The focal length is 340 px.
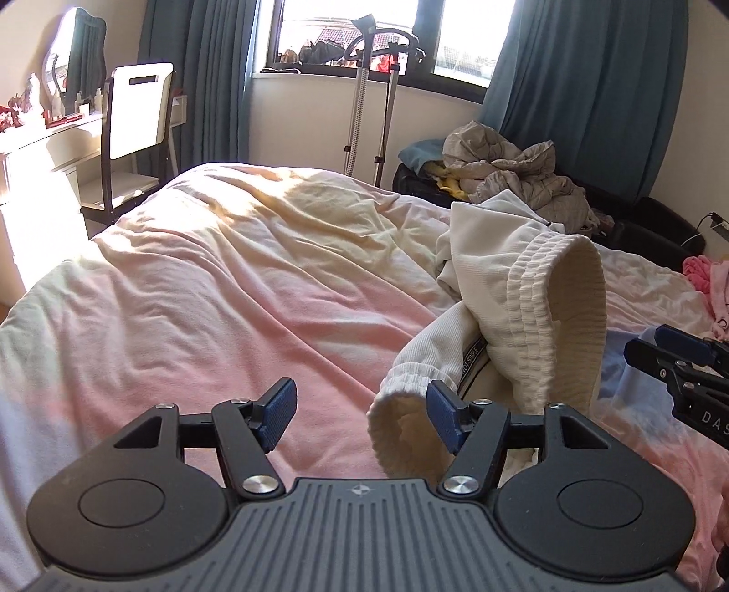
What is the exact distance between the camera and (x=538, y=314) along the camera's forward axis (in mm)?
177

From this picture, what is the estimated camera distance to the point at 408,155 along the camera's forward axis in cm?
141.8

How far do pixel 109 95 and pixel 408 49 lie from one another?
1064 mm

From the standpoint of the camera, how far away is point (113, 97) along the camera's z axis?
2.421 feet

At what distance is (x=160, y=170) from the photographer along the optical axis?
1.22 metres

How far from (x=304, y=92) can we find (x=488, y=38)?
1.05 m

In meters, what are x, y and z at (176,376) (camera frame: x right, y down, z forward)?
(-0.129, 0.051, 0.212)

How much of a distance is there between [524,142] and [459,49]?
0.63 meters

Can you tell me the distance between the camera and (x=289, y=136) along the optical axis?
1596 millimetres

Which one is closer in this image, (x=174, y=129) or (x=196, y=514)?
(x=196, y=514)

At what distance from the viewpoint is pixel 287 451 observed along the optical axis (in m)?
0.21

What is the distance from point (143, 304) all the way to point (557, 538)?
318mm

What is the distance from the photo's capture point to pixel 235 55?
126.2 cm

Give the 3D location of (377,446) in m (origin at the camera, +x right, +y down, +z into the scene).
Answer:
(0.009, 0.076, 0.170)

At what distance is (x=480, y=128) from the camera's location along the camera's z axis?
127.9 centimetres

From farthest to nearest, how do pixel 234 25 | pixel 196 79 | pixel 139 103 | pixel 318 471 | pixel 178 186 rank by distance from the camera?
pixel 196 79 → pixel 234 25 → pixel 139 103 → pixel 178 186 → pixel 318 471

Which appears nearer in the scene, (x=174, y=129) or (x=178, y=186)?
(x=178, y=186)

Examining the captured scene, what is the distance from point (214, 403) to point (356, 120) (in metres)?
1.35

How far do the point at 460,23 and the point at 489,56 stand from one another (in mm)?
242

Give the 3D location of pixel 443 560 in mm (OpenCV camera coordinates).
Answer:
(13, 40, 41)

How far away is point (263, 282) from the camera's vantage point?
13.99 inches

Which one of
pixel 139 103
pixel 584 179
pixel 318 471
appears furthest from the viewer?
pixel 584 179

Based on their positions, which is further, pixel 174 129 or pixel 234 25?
pixel 174 129
